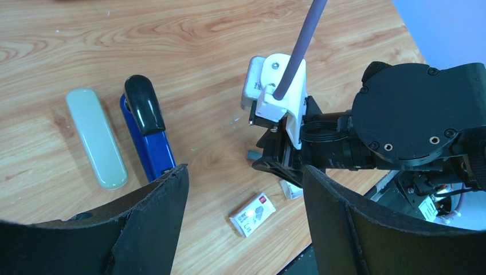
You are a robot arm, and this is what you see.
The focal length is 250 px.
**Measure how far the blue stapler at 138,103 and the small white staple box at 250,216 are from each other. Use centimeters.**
Approximately 18.7 cm.

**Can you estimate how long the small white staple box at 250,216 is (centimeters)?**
It measures roughly 5.6 cm.

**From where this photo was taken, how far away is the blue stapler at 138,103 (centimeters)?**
Maybe 24.7 cm.

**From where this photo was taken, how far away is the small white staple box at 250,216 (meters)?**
It's about 0.314 m away.

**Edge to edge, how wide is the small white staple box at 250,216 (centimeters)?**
Around 3.3 cm, I'd say.

